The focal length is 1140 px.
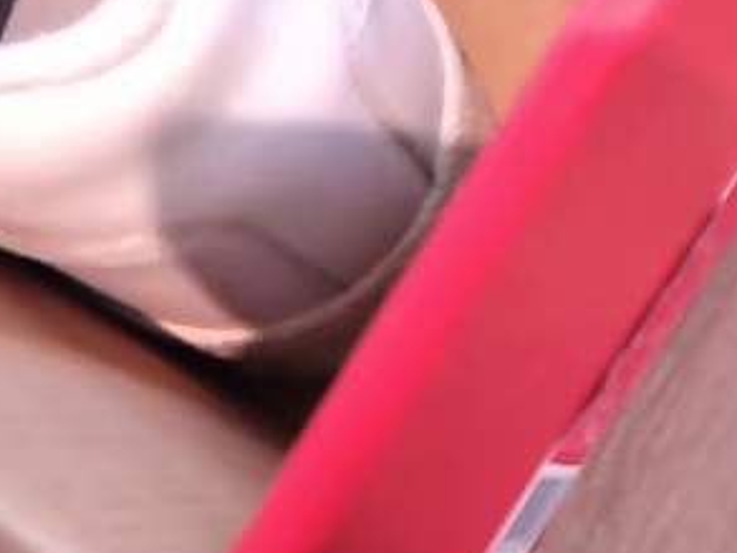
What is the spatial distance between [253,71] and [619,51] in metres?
0.053

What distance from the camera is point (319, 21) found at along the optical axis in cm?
13.4

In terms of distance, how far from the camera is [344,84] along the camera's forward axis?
14.0 centimetres

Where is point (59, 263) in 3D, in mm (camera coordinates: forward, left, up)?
(144, 38, 1)

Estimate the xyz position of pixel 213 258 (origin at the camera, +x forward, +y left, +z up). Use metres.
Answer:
(0.146, 0.020, 0.002)

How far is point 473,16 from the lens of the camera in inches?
7.95

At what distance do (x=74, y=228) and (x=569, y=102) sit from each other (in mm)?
69

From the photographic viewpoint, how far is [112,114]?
124mm

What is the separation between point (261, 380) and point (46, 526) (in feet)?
0.322

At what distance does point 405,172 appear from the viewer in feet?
0.508

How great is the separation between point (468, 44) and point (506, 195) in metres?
0.120

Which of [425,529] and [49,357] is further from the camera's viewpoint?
[49,357]

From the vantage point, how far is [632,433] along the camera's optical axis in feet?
0.618

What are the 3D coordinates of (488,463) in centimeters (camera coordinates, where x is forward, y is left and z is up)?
(11.9, -1.3, -2.0)

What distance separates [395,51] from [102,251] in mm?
44

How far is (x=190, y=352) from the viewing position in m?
0.186

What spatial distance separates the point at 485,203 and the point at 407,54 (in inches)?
2.68

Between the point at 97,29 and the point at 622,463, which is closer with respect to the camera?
the point at 97,29

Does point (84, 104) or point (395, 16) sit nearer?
point (84, 104)

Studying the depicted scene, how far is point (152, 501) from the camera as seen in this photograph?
11.2 centimetres

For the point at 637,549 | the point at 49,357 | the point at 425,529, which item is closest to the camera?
the point at 425,529

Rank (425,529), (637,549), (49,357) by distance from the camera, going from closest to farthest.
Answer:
(425,529)
(49,357)
(637,549)

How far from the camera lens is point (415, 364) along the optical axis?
3.40 inches
